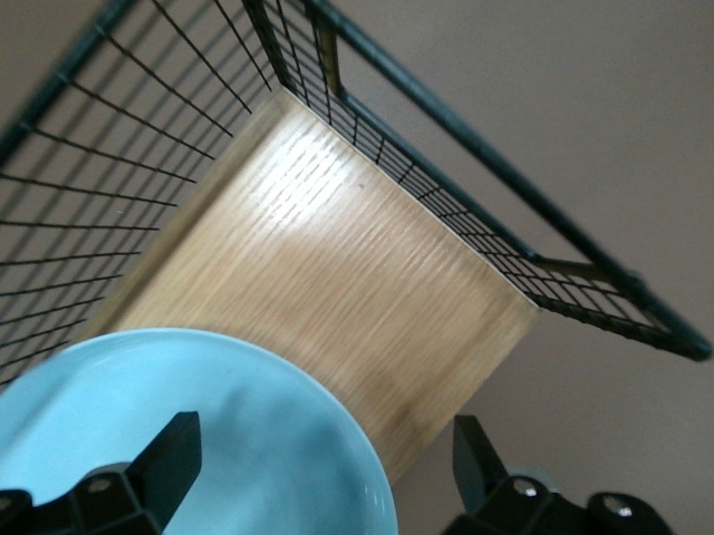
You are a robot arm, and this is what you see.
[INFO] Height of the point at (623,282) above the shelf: 9.0 centimetres
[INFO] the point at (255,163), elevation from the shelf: 0.0 centimetres
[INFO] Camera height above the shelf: 18.8 centimetres
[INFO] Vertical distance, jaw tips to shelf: 2.9 centimetres
